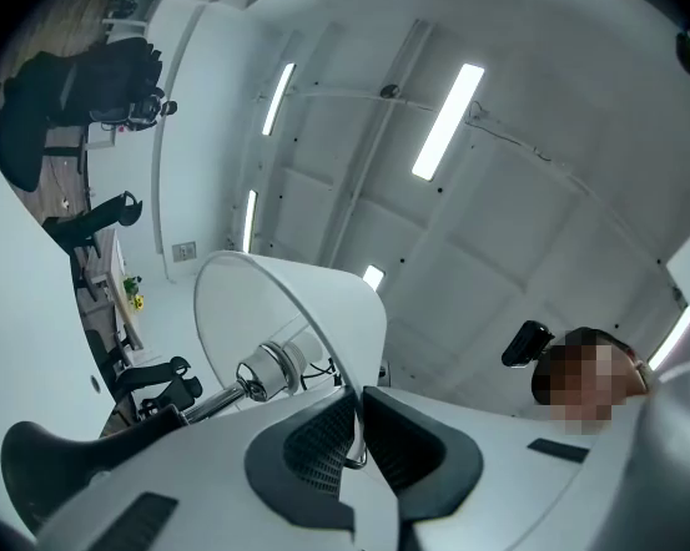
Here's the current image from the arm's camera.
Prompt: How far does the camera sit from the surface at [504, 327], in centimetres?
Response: About 201cm

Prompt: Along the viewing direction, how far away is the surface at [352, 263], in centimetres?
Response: About 310cm

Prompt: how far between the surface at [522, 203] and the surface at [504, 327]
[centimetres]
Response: About 161cm

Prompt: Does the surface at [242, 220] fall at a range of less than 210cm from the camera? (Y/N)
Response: N

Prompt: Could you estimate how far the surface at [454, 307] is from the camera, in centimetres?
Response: About 237cm

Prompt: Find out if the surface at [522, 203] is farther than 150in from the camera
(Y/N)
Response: N

